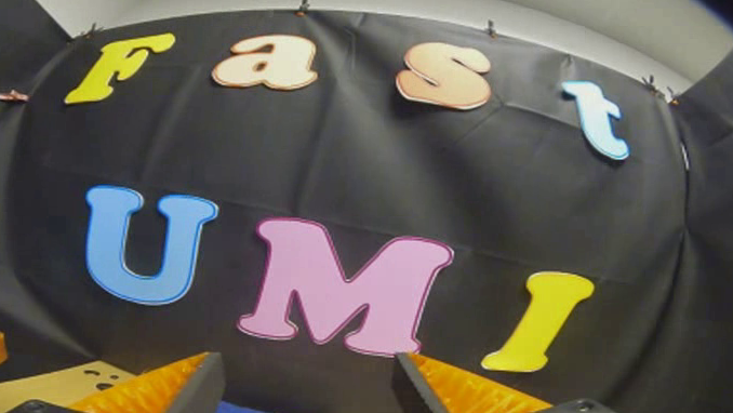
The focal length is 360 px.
The distance from the camera to point 78,182 is 69 centimeters.
The distance from the camera to point 535,227 is 74 centimeters.
The distance from the camera to point 550,271 is 71 centimeters.
The distance from the camera to point 238,53 is 87 centimeters.
The distance from the camera to point 55,296 is 60 centimeters.
The distance from the camera to point 576,146 is 83 centimeters.
Looking through the camera, point 577,227 is about 75 centimeters away.
